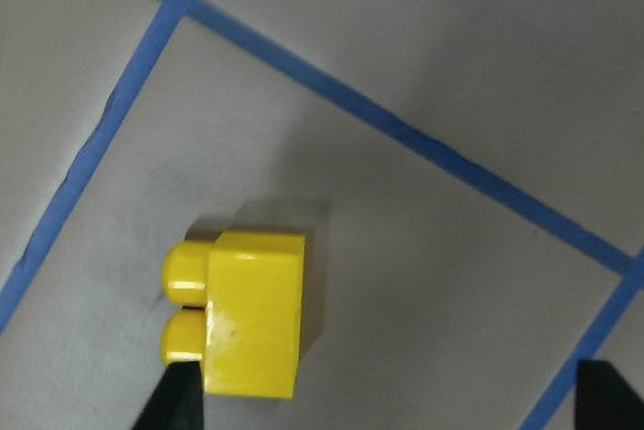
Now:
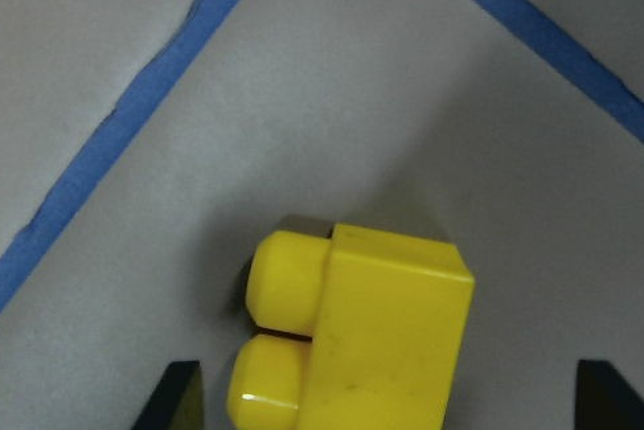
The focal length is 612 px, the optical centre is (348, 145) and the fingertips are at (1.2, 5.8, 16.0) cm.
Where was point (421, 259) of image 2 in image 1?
[268, 248]
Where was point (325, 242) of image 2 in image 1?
[208, 246]
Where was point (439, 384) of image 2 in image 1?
[289, 323]
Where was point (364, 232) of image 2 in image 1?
[237, 235]
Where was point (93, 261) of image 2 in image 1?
[67, 274]
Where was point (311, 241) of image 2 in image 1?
[199, 246]
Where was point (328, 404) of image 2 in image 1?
[220, 346]
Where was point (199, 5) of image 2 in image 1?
[111, 104]
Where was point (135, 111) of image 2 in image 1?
[80, 176]
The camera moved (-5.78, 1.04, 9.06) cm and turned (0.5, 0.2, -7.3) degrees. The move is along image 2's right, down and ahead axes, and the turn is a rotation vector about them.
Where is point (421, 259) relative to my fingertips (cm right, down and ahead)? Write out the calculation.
Same point in image 1: (268, 248)
Lens distortion: small
Without the rotation = (268, 248) rotated by (-0.5, -0.2, 7.3) degrees = (253, 242)
Shift in x = 253 - 421 = -168 px
Pixels from centre = 253 - 348 = -95 px
Depth = (focal length × move right - pixels from centre × move ahead) / shift = (612 × (-5.78) - (-95) × 9.06) / (-168) = (-3537.36 - (-860.7)) / (-168) = -2676.66 / (-168) = 15.9 cm
Right of the camera = (x - centre x) × depth / focal length = (421 - 348) × 15.9 / 612 = 1.9 cm
Down from the camera = (y - centre y) × depth / focal length = (259 - 145) × 15.9 / 612 = 3.0 cm
Offset = (right, down, depth) - fingertips = (1.9, 3.0, 15.9) - (1.2, 5.8, 16.0) = (0.7, -2.8, -0.1) cm
If I closed now, would that point be between the fingertips? no
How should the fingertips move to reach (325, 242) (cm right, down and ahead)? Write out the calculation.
Same point in image 1: (208, 246)
Lens distortion: small
Without the rotation = (208, 246) rotated by (-0.5, -0.2, 7.3) degrees = (193, 233)
Shift in x = 193 - 325 = -132 px
Pixels from centre = 193 - 348 = -155 px
Depth = (focal length × move right - pixels from centre × move ahead) / shift = (612 × (-5.78) - (-155) × 9.06) / (-132) = (-3537.36 - (-1404.3)) / (-132) = -2133.06 / (-132) = 16.2 cm
Right of the camera = (x - centre x) × depth / focal length = (325 - 348) × 16.2 / 612 = -0.6 cm
Down from the camera = (y - centre y) × depth / focal length = (242 - 145) × 16.2 / 612 = 2.6 cm
Offset = (right, down, depth) - fingertips = (-0.6, 2.6, 16.2) - (1.2, 5.8, 16.0) = (-1.8, -3.2, 0.2) cm
If I closed now, would that point be between the fingertips? no
